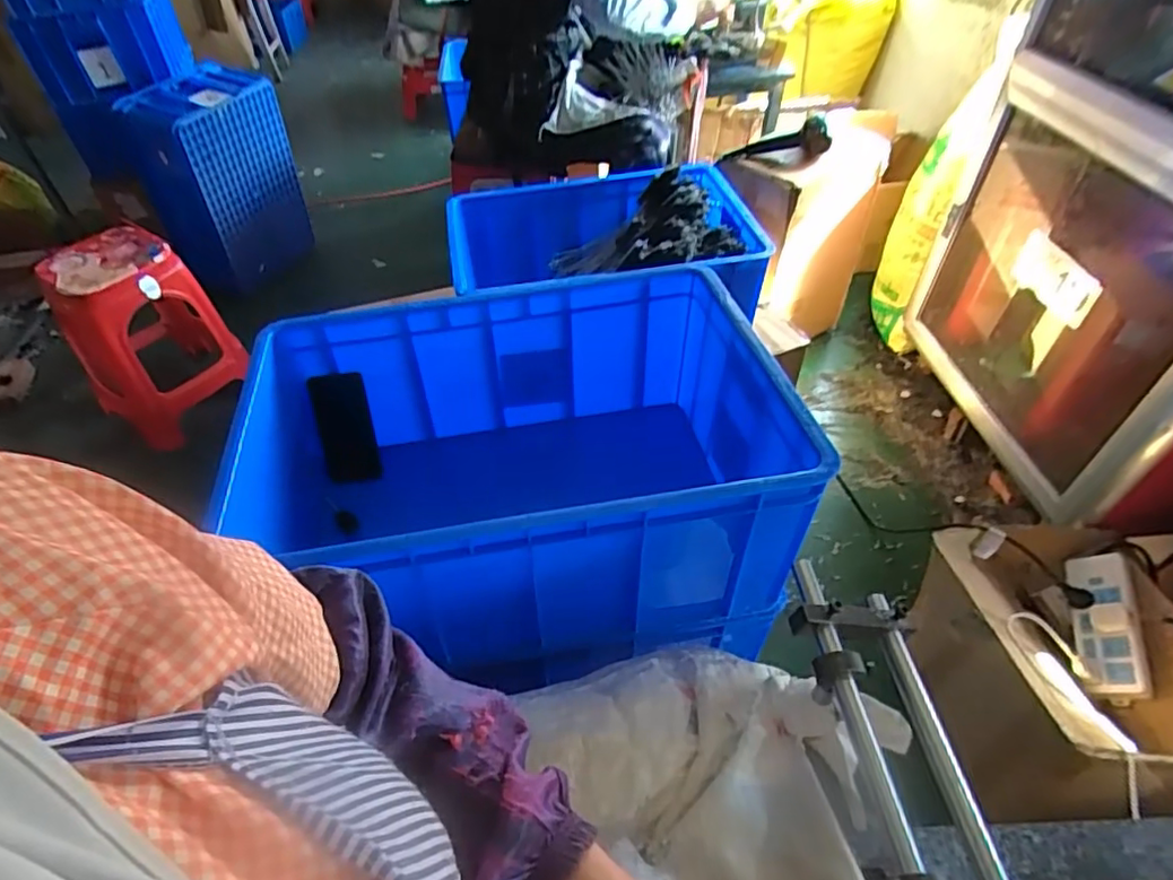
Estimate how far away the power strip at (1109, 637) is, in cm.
100.9
